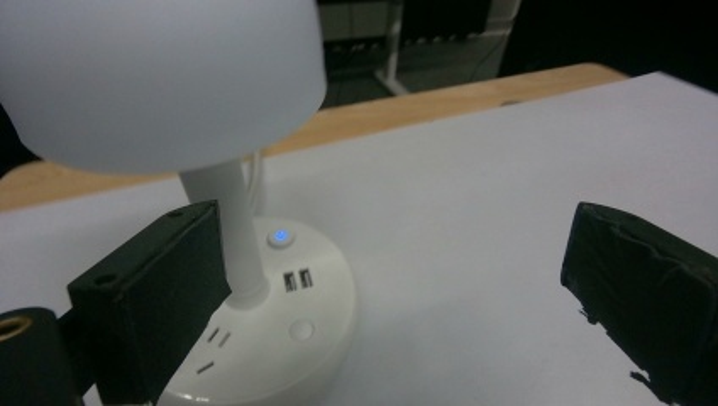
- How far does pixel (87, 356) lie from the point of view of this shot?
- Estimated at 61mm.
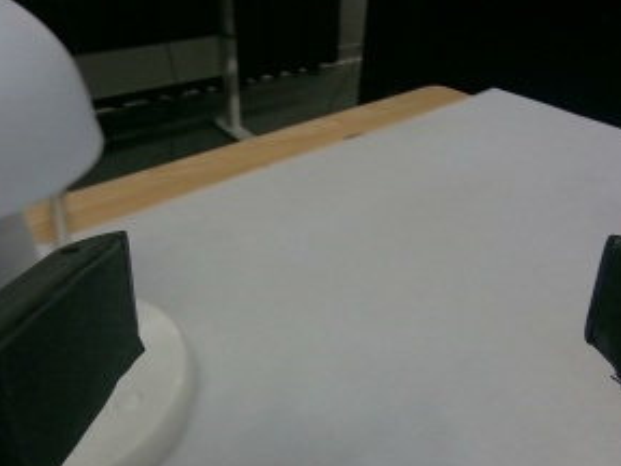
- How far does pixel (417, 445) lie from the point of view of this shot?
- Estimated at 231mm.
